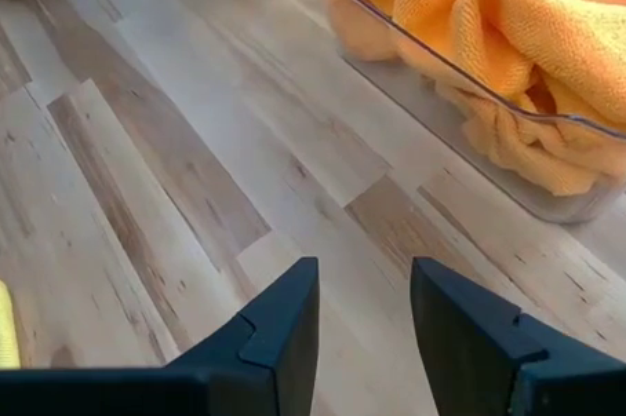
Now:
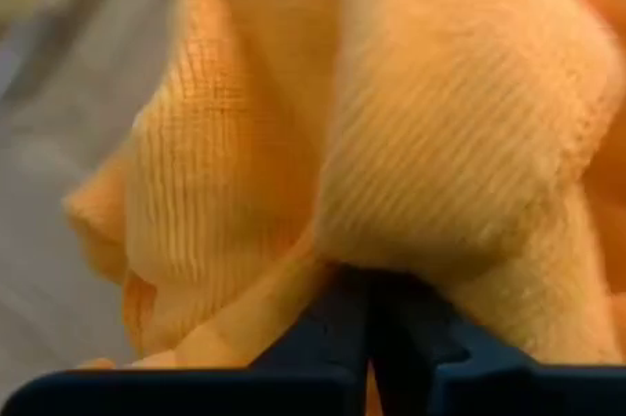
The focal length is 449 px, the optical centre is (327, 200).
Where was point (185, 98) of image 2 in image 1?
out of view
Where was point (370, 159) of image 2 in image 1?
out of view
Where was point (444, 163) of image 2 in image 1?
out of view
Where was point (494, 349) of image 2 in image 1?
on the gripper
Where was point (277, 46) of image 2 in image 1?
out of view
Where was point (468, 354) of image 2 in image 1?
on the gripper
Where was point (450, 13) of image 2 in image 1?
out of view
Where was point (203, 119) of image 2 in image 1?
out of view
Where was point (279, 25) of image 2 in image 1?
out of view
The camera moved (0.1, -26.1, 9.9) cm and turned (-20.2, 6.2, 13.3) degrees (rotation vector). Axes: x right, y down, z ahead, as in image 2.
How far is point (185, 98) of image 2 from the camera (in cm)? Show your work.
In image 1: out of view, so can't triangulate
Estimated depth: about 9.5 cm
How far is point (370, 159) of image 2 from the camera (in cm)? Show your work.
In image 1: out of view, so can't triangulate
Estimated depth: about 7.6 cm
